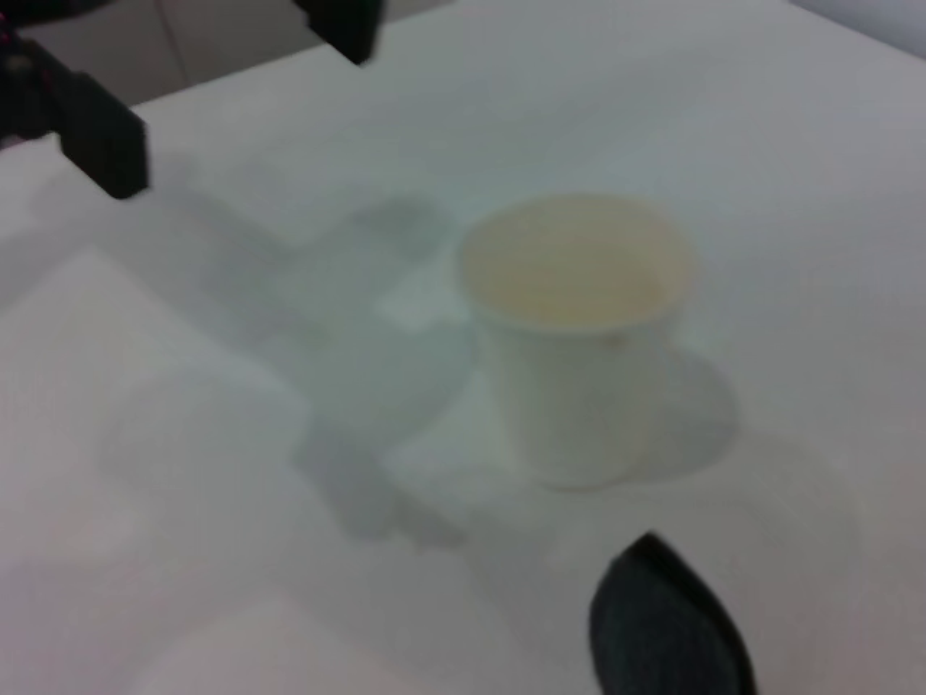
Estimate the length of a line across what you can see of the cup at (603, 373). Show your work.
True span ≈ 10.1 cm
Endpoints: (557, 196), (629, 470)
Apparent span = √((629 − 557)² + (470 − 196)²) = 283 px
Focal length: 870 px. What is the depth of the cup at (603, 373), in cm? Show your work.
Distance = focal length × true span ÷ apparent span = 870 × 10.1 ÷ 283 = 31.0 cm
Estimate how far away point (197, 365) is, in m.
0.383
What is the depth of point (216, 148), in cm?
51.9
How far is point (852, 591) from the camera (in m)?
0.275
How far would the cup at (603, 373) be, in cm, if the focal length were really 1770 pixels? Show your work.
Distance = focal length × true span ÷ apparent span = 1770 × 10.1 ÷ 283 = 63.2 cm
